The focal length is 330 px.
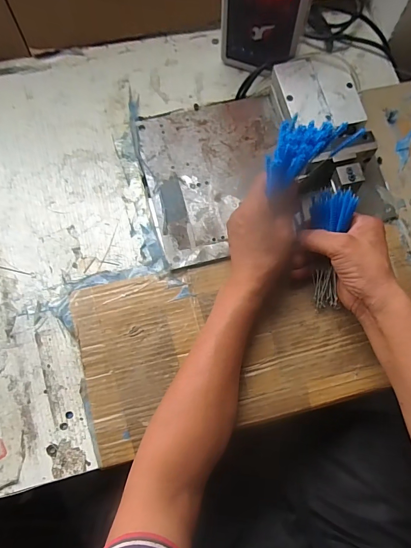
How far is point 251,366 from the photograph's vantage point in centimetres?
39.8

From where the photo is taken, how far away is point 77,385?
39.3 cm

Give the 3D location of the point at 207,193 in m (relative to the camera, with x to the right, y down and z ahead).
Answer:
(0.004, -0.098, 0.487)

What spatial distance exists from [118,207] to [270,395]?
1.066 ft

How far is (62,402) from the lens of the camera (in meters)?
0.386

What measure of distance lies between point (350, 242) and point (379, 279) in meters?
0.050

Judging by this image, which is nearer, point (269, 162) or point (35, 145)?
point (269, 162)

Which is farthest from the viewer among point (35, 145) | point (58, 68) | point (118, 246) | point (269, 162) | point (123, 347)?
point (58, 68)

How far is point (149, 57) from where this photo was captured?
0.597m

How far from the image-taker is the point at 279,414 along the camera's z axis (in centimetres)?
37.5

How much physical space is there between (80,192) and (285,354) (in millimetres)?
355

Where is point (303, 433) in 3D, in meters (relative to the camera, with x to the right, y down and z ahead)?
(0.148, 0.242, 0.455)

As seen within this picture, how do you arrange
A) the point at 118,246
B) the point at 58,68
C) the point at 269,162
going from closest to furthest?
the point at 269,162
the point at 118,246
the point at 58,68

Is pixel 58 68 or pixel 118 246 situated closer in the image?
pixel 118 246

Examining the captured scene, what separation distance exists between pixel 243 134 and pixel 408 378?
0.391 metres

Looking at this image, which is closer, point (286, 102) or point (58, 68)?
point (286, 102)

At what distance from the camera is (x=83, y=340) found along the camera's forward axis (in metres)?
0.412

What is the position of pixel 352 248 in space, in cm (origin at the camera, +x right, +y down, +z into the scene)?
(15.4, -2.1, 35.7)

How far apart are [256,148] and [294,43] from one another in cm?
14.1

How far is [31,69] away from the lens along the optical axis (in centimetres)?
58.8

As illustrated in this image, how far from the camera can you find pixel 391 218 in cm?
47.6

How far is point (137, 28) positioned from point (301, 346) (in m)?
0.547

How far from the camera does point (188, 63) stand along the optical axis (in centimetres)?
59.3
